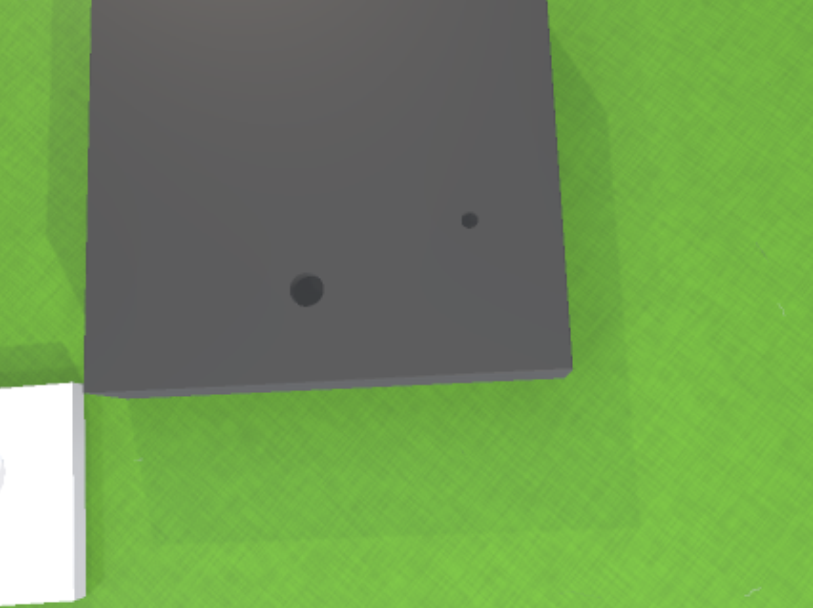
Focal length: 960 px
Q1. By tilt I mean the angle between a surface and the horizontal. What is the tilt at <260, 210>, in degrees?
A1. 0

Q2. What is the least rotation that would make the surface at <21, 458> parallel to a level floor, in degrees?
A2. 0

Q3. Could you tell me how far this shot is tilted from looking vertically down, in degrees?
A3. 10

